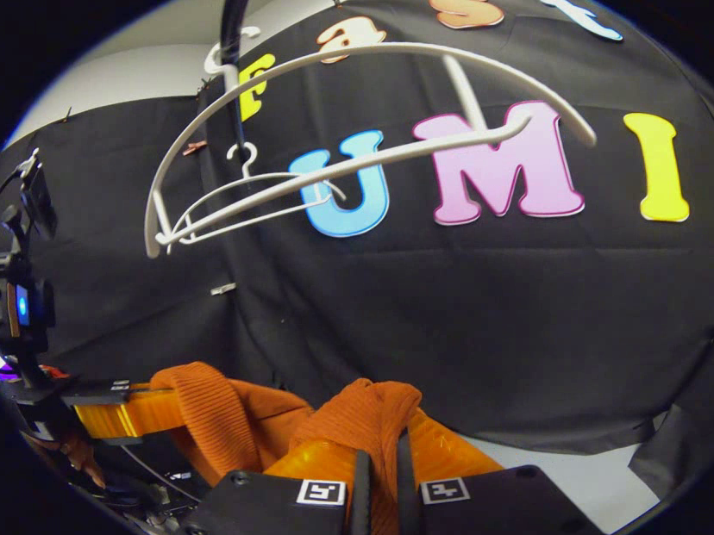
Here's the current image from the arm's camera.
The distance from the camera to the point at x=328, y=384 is 107 centimetres.
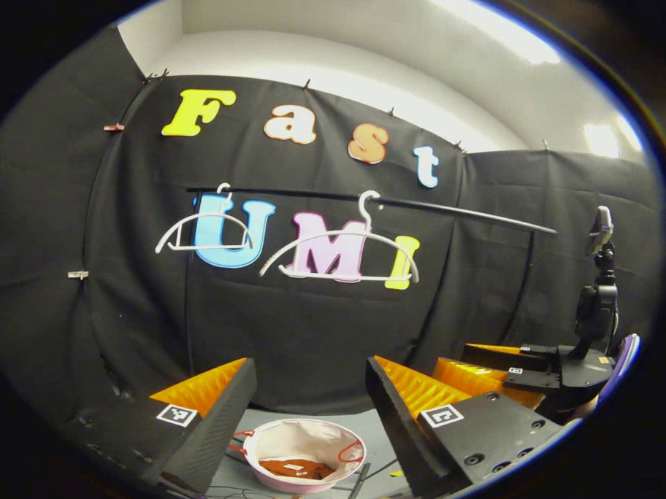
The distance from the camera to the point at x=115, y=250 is 68 centimetres.
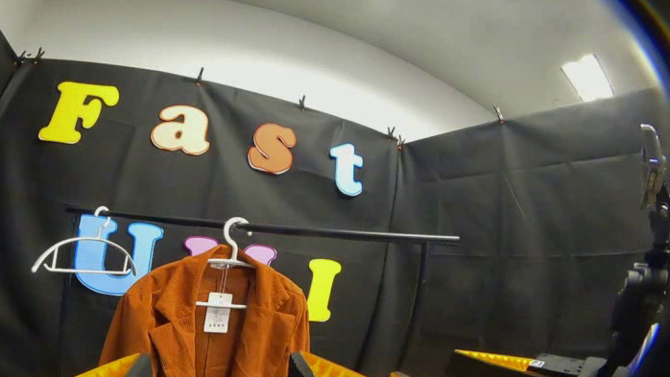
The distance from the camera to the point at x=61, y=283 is 69 centimetres.
